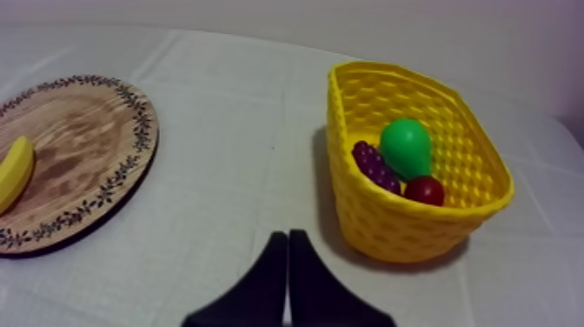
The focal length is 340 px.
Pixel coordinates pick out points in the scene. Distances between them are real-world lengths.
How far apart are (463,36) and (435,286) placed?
1.721 ft

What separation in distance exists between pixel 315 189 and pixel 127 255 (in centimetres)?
20.7

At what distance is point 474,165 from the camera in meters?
0.340

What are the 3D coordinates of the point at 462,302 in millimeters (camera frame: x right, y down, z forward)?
(160, 137, 289)

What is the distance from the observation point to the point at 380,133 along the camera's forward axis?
1.456 feet

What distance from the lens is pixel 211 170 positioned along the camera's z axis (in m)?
0.361

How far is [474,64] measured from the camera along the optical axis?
636 millimetres

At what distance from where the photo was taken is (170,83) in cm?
46.8

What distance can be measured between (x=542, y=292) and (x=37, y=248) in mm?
538

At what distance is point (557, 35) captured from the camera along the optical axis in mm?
564

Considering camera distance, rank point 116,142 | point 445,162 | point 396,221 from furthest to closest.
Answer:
point 445,162, point 116,142, point 396,221

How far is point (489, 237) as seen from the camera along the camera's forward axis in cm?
35.6

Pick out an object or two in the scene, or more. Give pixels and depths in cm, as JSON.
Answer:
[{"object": "green pear", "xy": [405, 146], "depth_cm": 38.0}, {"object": "small red fruit", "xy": [425, 190], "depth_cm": 34.1}]

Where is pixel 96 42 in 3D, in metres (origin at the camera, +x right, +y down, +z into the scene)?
(-0.396, -0.237, 0.534)

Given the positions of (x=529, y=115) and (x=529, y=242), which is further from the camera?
(x=529, y=115)

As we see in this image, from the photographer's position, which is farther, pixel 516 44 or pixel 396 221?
pixel 516 44

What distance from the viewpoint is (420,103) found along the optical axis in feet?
1.363

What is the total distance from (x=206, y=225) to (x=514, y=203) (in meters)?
0.406
